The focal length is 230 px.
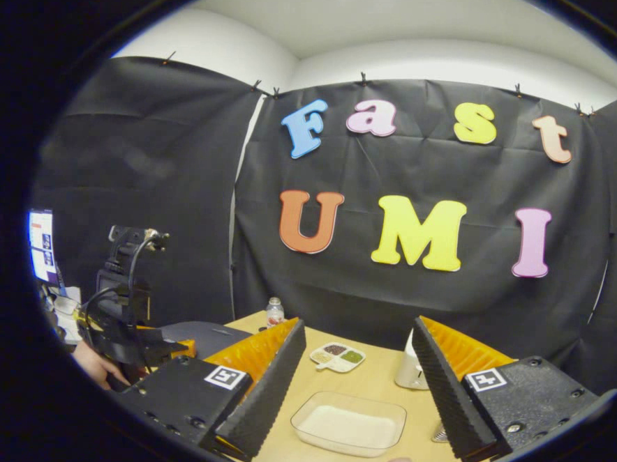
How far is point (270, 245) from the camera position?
1006 mm

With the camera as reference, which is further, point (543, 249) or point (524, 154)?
point (524, 154)

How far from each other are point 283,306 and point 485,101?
58.43 inches

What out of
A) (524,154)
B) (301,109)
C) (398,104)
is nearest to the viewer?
(524,154)

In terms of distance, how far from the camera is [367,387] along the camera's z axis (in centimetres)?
46.2

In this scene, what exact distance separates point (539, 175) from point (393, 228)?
709 millimetres

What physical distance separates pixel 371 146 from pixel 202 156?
33.10 inches

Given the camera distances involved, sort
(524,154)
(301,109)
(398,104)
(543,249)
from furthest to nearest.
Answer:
1. (301,109)
2. (398,104)
3. (524,154)
4. (543,249)

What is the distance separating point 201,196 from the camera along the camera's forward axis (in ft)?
3.31

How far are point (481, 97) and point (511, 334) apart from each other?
1230 millimetres

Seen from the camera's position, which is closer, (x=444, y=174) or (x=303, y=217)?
(x=444, y=174)

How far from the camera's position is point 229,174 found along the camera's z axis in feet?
3.30

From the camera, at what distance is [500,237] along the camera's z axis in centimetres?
58.8

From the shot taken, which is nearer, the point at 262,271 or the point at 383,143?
the point at 383,143

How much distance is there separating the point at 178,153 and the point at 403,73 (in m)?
1.35

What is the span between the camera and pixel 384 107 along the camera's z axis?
84.5 centimetres

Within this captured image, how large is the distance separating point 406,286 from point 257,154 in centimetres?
94.9

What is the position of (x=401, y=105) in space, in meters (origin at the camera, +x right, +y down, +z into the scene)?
(0.398, -0.684, 0.822)

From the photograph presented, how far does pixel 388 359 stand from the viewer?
60.1 centimetres

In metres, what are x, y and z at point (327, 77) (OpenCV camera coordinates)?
(0.048, -1.135, 1.112)

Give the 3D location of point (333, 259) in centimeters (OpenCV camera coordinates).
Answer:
(10.2, 13.6, 91.5)

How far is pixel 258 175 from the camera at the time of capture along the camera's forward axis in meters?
1.01

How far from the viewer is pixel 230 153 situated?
100.0 centimetres
